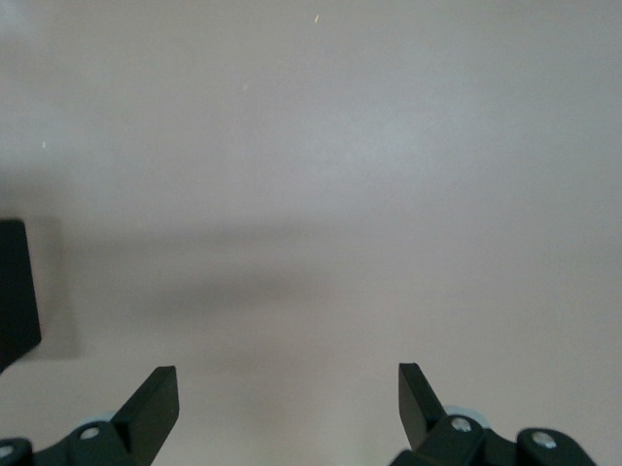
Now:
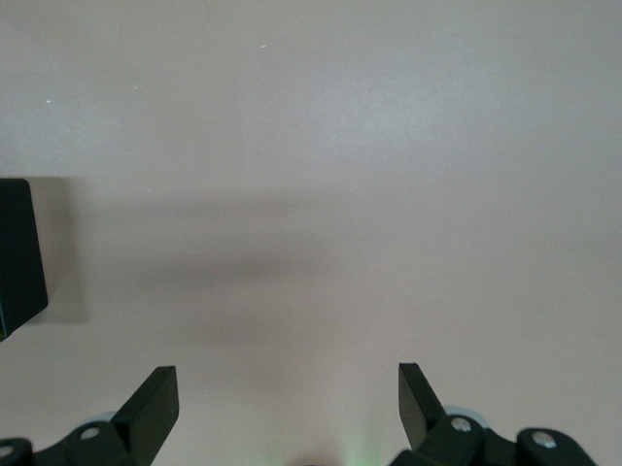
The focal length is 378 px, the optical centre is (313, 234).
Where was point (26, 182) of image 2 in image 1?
[22, 222]
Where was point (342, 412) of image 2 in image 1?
[337, 440]
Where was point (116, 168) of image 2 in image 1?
[107, 205]
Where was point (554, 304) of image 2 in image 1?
[542, 323]
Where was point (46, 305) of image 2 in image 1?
[39, 341]
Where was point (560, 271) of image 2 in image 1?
[545, 289]
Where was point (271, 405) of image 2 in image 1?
[265, 436]
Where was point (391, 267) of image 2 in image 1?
[377, 292]
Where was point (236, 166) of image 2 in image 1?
[223, 199]
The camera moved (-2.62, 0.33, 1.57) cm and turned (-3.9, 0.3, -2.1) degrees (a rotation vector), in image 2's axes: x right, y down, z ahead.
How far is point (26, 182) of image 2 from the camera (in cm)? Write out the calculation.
In image 1: (22, 222)
Lens distortion: small
With the camera's turn undone = (22, 222) rotated by (3.9, -0.3, 2.1) degrees = (18, 185)
Parallax in x = 18 - 26 = -8 px, too small to triangulate
Estimated depth ≈ 58.5 cm
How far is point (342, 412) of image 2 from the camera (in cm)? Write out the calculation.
In image 1: (337, 440)
Lens distortion: small
With the camera's turn undone = (337, 440) rotated by (3.9, -0.3, 2.1) degrees = (327, 408)
Parallax in x = 327 - 342 = -15 px
Pixels from centre = 327 - 313 = 14 px
Depth = (focal length · move right - pixels from centre · move ahead) / parallax = (378 · (-2.62) - 14 · 1.57) / (-15) = (-990.36 - 21.98) / (-15) = -1012.34 / (-15) = 67.5 cm
